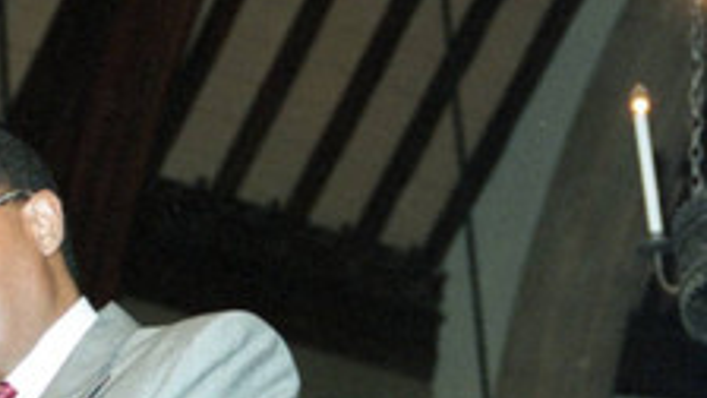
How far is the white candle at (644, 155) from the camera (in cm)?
528.5
